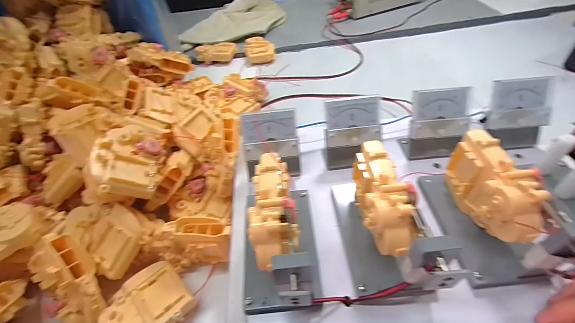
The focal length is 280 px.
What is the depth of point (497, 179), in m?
0.233
